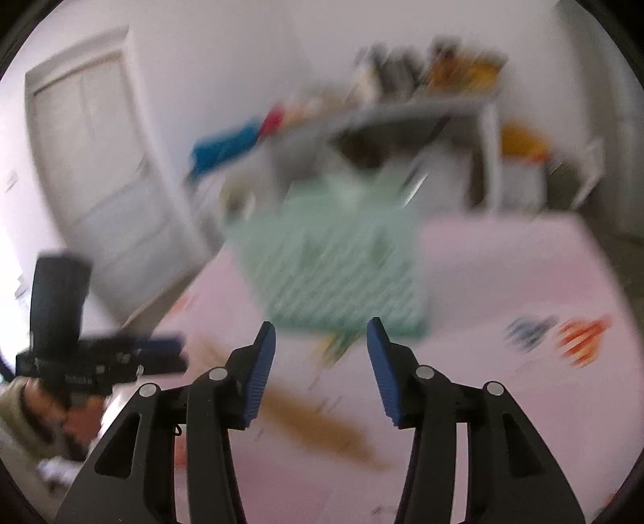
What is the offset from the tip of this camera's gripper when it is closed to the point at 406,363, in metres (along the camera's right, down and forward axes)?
(0.032, 0.000, -0.044)

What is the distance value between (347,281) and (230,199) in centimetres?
16.1

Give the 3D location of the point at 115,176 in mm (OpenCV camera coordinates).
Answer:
(-1403, -621, 1194)

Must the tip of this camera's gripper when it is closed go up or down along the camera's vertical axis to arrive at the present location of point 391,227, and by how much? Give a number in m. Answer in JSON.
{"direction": "up", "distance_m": 0.062}

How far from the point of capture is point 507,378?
149 millimetres

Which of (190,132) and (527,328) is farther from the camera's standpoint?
(190,132)

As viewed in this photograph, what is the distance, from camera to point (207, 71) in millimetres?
1263

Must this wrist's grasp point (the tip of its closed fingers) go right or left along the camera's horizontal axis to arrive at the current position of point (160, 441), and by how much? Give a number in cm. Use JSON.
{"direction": "left", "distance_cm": 4.9}

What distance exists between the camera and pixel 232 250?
22.2 centimetres

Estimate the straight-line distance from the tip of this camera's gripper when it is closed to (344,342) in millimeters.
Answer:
121

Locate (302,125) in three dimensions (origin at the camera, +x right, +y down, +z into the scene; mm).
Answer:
(-70, -587, 918)

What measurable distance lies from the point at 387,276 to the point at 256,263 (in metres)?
0.116

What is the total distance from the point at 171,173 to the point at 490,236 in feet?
5.529

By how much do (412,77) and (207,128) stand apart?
136.7 cm

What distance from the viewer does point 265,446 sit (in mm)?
165

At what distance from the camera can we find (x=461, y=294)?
0.249 metres

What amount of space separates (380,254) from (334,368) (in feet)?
0.398

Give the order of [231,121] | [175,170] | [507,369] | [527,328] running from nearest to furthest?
[507,369]
[527,328]
[175,170]
[231,121]

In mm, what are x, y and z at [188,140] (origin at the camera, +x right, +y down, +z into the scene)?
(-875, -839, 1337)

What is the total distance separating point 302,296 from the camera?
0.226 m

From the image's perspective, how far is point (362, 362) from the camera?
21.8 cm

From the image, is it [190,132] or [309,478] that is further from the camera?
[190,132]

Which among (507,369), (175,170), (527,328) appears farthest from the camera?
(175,170)

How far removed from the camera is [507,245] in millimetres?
286

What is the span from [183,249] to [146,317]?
0.597 m

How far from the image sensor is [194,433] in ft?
0.162

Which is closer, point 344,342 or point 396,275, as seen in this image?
point 396,275
